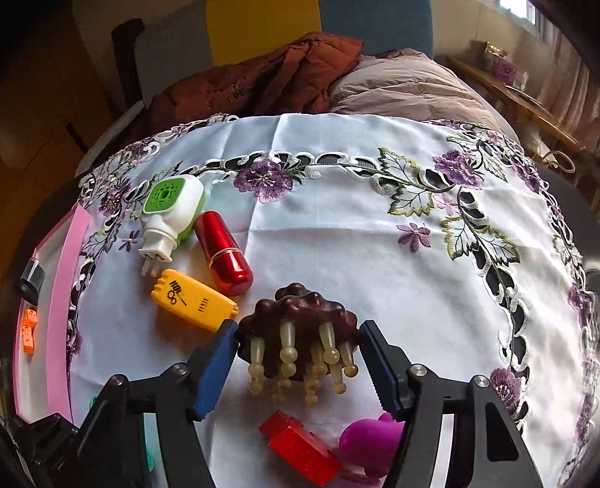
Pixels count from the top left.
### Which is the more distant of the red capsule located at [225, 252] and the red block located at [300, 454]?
the red capsule

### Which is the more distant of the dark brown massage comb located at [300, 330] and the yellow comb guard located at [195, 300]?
the yellow comb guard

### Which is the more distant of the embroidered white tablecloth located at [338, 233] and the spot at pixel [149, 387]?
the embroidered white tablecloth located at [338, 233]

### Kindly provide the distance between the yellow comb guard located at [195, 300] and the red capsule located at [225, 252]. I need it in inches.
1.5 in

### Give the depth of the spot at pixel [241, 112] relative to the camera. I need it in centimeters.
43.6 cm

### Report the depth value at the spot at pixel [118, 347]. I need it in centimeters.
13.9 cm

